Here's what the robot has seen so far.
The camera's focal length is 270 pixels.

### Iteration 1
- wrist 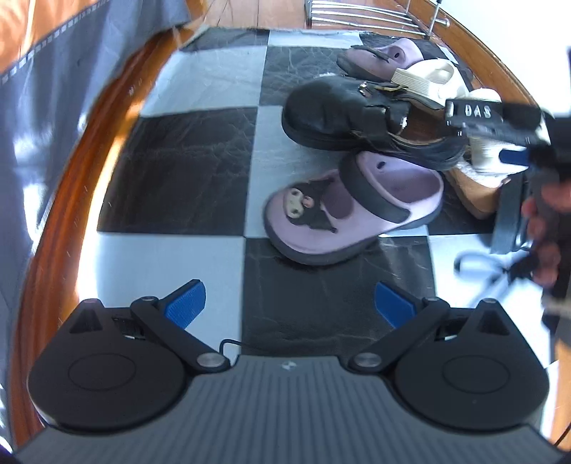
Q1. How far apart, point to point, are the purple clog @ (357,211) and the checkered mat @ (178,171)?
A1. 11.7 inches


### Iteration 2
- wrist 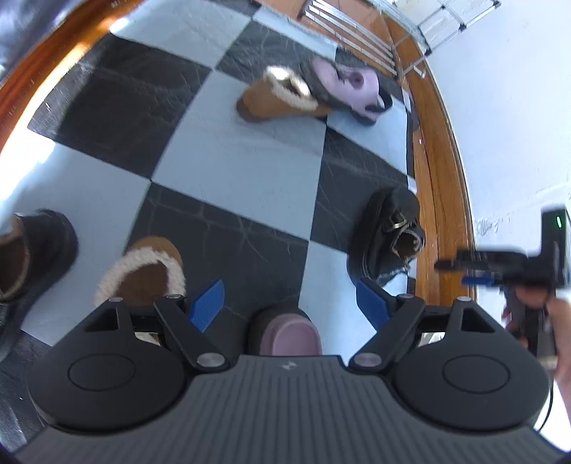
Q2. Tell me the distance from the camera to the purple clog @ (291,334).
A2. 12.9 inches

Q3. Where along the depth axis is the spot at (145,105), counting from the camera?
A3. 14.4 inches

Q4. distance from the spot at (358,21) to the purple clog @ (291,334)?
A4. 48.8 inches

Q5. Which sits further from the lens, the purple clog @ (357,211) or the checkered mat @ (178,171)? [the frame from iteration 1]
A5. The checkered mat

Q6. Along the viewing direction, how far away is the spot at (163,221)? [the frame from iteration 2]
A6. 13.4 inches

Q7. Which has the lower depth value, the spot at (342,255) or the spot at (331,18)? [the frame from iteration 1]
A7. The spot at (342,255)

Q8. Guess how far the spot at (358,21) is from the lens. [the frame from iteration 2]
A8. 36.1 inches

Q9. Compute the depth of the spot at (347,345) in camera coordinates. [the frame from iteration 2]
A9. 16.8 inches

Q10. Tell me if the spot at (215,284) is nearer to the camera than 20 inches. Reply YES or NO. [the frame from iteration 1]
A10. YES

